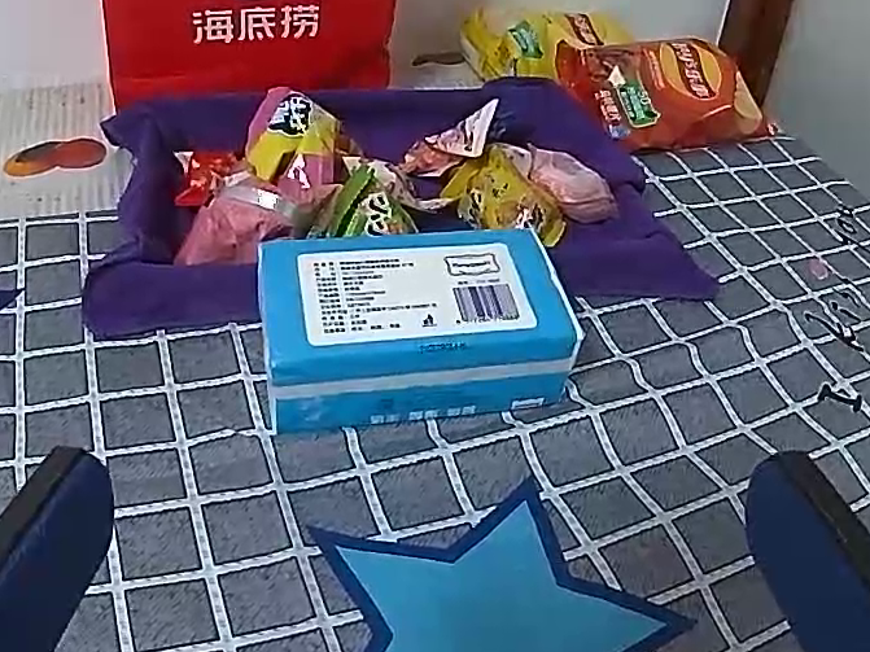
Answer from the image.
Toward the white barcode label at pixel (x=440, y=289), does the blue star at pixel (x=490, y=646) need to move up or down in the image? up
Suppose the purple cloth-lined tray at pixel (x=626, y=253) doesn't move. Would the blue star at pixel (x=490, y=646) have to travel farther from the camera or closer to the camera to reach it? farther
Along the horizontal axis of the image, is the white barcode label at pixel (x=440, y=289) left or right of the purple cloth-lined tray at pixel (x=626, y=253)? left
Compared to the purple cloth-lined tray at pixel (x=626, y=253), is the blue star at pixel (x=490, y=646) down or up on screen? down
